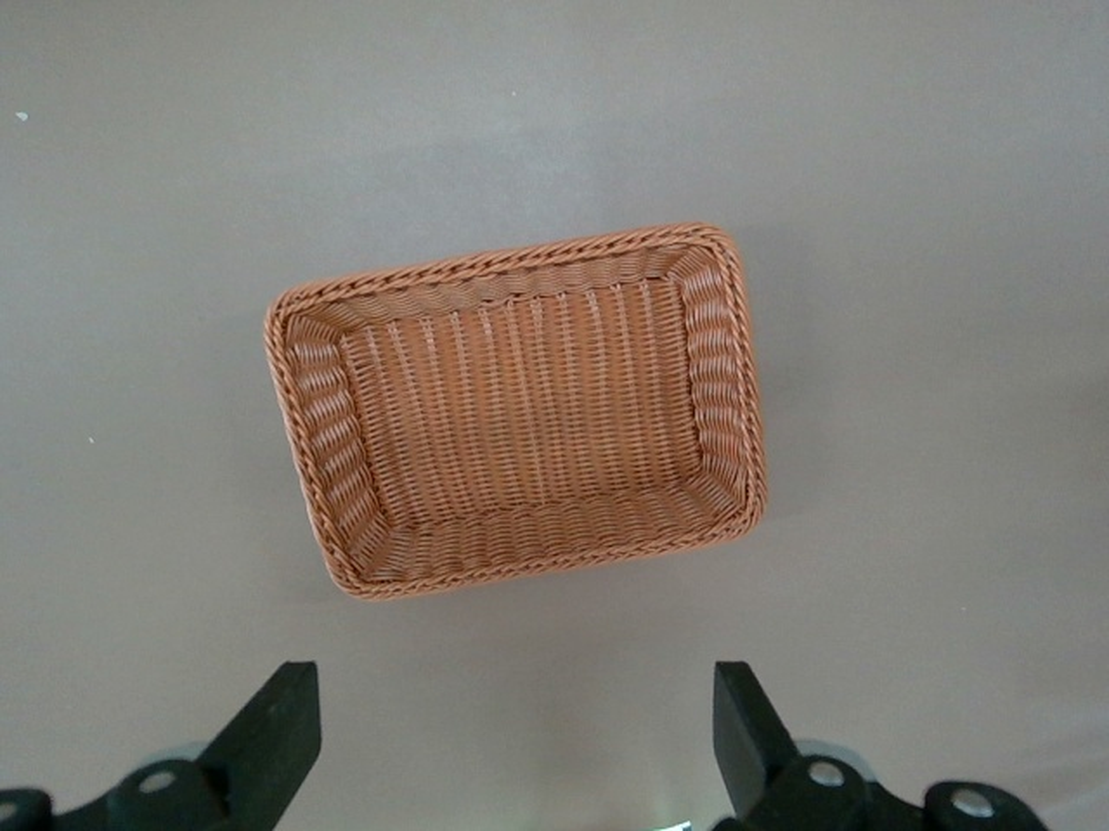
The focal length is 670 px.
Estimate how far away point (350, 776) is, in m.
0.618
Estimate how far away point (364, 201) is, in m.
0.515
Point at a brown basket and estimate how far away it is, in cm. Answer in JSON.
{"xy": [525, 411], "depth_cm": 54.9}
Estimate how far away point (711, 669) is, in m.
0.613
